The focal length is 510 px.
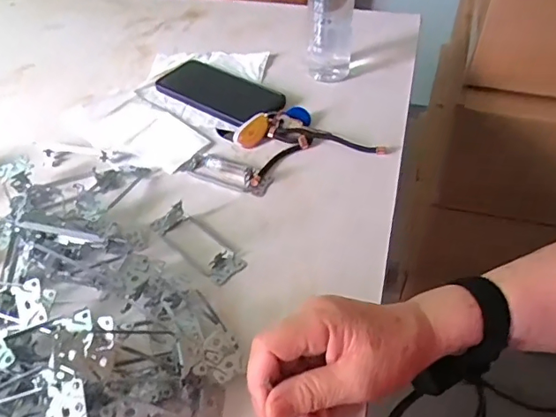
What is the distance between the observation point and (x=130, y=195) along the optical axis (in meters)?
0.53

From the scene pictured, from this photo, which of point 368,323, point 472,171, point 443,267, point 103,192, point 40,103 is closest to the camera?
point 368,323

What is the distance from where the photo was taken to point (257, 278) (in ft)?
1.49

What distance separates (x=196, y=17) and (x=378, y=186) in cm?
46.3

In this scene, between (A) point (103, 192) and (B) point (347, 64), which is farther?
(B) point (347, 64)

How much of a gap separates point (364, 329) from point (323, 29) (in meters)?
0.41

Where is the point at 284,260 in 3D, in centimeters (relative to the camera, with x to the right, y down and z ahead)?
(0.6, 4.8, 47.3)

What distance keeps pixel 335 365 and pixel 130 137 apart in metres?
0.38

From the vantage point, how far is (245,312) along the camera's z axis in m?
0.43

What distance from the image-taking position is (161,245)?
0.48m

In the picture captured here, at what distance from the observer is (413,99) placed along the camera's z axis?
5.233 ft

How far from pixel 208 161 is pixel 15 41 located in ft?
1.42

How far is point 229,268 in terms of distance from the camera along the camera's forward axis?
0.46 metres

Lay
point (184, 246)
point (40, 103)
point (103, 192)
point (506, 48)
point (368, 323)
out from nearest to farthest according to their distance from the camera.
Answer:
point (368, 323), point (184, 246), point (103, 192), point (40, 103), point (506, 48)

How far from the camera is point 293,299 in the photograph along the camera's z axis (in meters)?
0.44

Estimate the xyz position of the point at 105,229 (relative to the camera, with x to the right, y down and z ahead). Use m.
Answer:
(-0.161, 0.019, 0.480)

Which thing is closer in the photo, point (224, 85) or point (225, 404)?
point (225, 404)

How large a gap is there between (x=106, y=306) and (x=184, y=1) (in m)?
0.58

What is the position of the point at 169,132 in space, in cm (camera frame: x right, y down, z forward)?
(-12.5, -8.7, 59.3)

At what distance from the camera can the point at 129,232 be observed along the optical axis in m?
0.49

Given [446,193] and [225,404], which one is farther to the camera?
[446,193]

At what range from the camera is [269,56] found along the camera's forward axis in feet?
2.30
